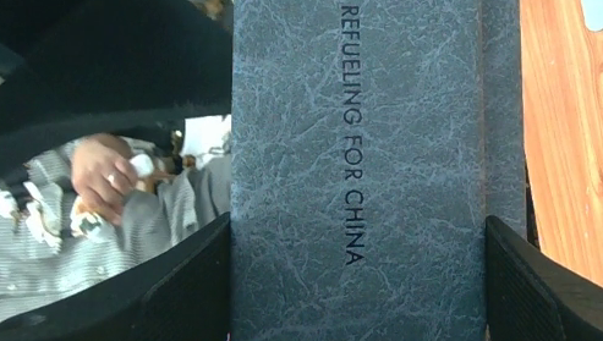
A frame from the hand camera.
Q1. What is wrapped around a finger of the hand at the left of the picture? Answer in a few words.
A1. a ring

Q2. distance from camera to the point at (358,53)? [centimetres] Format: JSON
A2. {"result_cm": 13.5}

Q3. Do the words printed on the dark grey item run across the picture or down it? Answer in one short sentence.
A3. The words run down the picture, turned on their side.

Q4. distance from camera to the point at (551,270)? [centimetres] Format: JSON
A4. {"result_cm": 9.6}

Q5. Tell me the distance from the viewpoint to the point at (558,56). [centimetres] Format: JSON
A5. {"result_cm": 33.1}

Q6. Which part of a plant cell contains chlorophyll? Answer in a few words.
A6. the chloroplasts

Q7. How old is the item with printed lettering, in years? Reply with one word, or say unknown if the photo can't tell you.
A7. Unknown

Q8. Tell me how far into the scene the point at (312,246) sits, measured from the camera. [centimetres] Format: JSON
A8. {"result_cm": 13.5}

